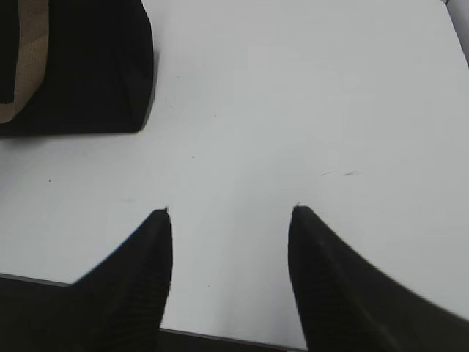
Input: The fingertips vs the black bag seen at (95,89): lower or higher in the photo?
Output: Lower
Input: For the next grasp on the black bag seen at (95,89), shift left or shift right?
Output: Left
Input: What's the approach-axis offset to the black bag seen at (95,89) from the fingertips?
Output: ~269 millimeters
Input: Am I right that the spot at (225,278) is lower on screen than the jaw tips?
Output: Yes
